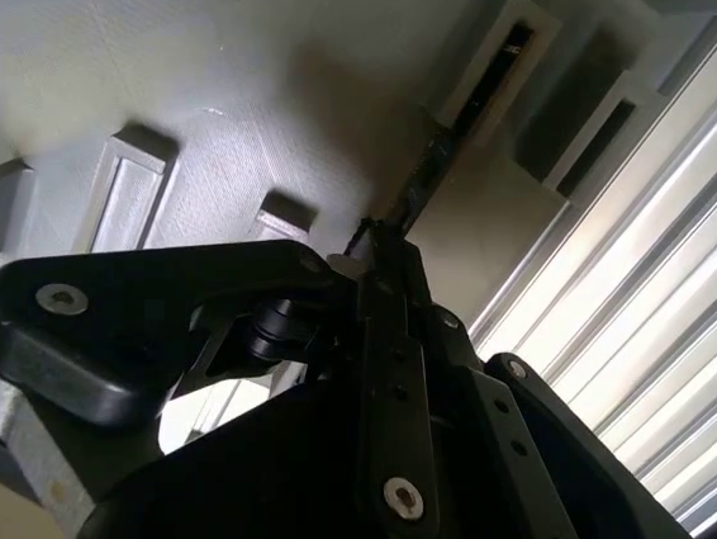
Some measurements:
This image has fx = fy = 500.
Is the point at [373, 396] more than 4 cm from where the picture was taken?
A: No B: Yes
=> B
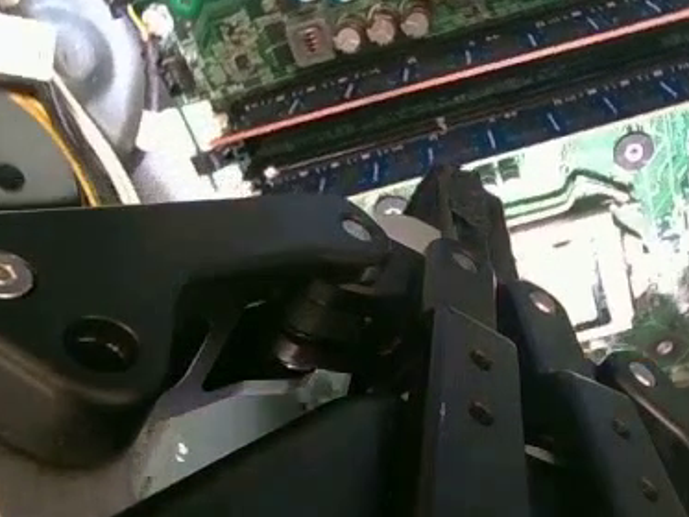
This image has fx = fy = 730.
Is the point at [366, 154] more than 10 cm from where the picture was taken?
A: No B: Yes
=> B
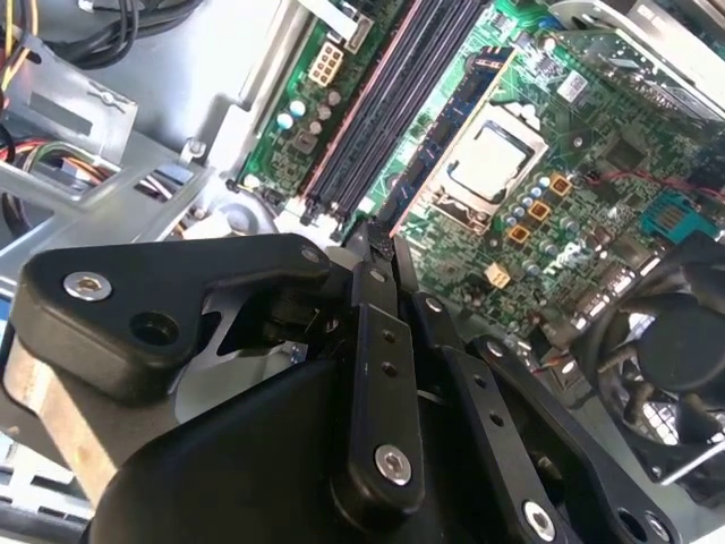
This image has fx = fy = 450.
Is the point at [489, 78] more than 40 cm from where the picture was taken?
A: No B: Yes
=> A
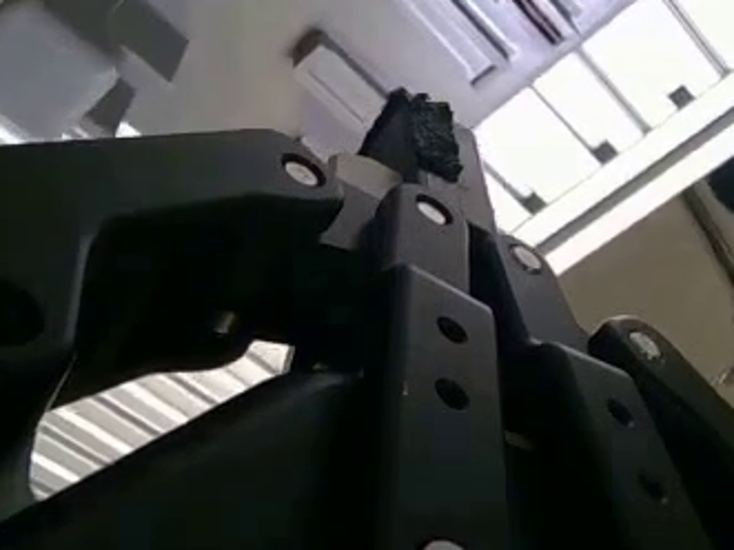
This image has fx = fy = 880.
Is the point at [724, 3] more than 50 cm from where the picture was taken?
A: Yes B: No
=> B
